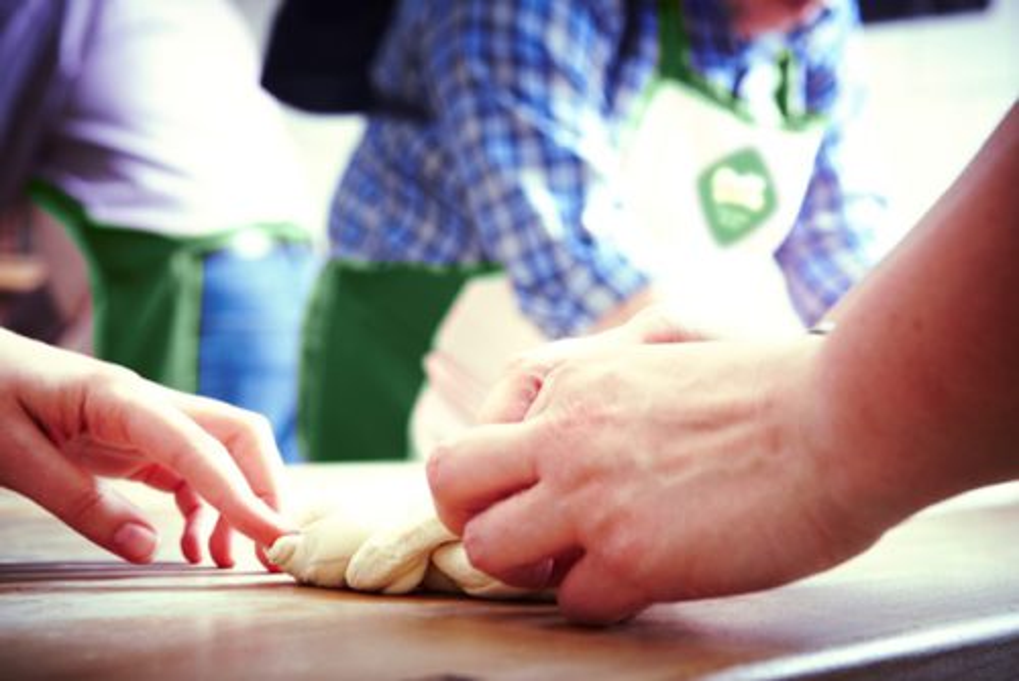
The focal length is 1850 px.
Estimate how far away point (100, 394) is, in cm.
76.5
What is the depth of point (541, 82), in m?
1.428
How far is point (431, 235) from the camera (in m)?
1.667
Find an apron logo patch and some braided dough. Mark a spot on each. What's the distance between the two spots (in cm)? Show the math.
Apron logo patch: at (736, 196), depth ≈ 158.9 cm
Braided dough: at (384, 551), depth ≈ 71.8 cm
Gap in the image plane ≈ 31.8 cm
Depth gap = 158.9 - 71.8 = 87.1 cm
Total distance = sqrt(gap in the image plane^2 + depth gap^2) = sqrt(31.8^2 + 87.1^2) = 92.7 cm
